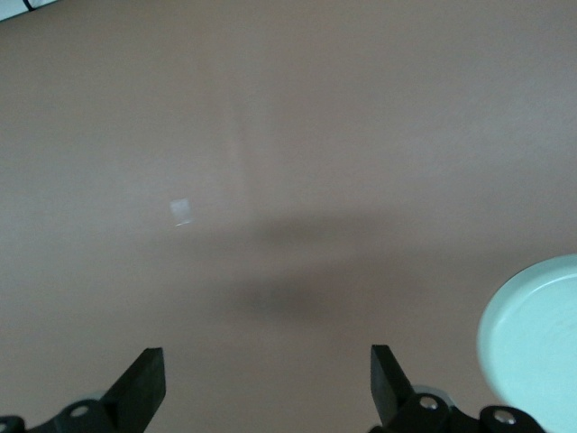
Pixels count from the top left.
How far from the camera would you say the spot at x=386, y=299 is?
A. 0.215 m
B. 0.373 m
B
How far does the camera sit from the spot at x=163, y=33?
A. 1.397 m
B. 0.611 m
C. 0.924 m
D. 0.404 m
D
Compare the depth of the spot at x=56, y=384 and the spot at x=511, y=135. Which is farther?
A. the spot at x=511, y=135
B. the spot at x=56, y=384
B
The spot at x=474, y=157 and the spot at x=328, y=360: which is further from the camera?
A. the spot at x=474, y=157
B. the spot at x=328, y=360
B
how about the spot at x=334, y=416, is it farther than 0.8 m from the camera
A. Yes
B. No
B
